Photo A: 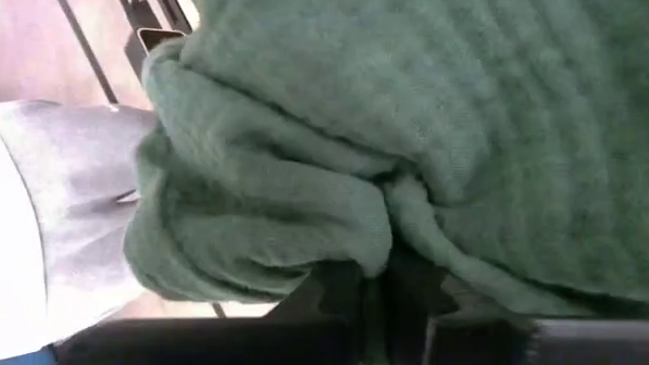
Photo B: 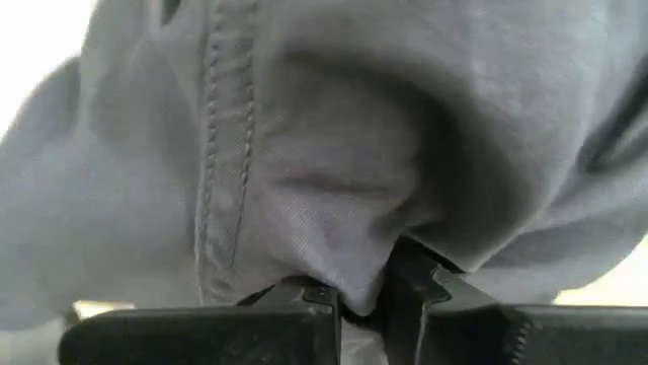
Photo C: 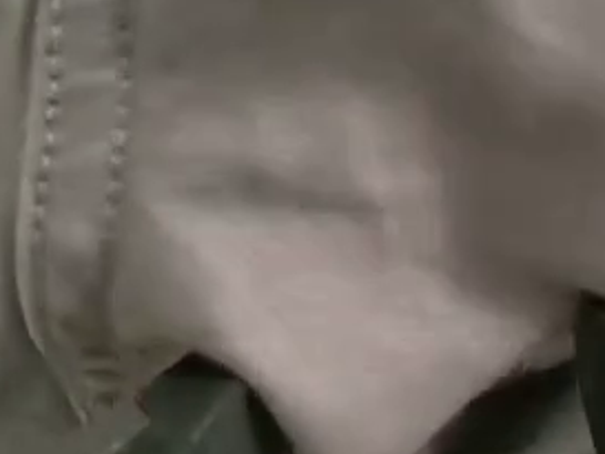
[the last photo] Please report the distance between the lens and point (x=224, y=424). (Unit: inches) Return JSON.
{"answer_in": 2.9}
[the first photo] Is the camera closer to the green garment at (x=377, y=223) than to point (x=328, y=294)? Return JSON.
{"answer": false}
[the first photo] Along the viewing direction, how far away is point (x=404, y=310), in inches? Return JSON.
{"answer_in": 2.8}
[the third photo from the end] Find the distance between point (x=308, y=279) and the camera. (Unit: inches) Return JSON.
{"answer_in": 2.8}
